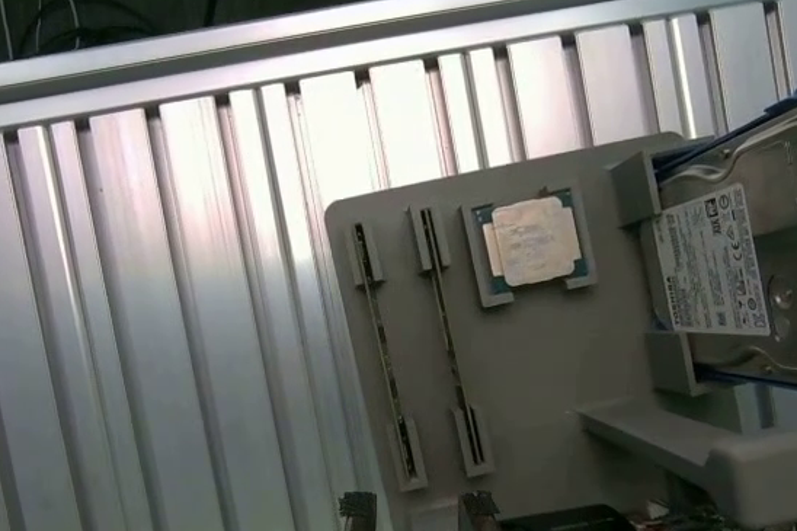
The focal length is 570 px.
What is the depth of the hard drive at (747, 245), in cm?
24.0
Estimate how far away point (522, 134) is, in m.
0.32
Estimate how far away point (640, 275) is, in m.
0.32
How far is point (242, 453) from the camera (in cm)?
32.2
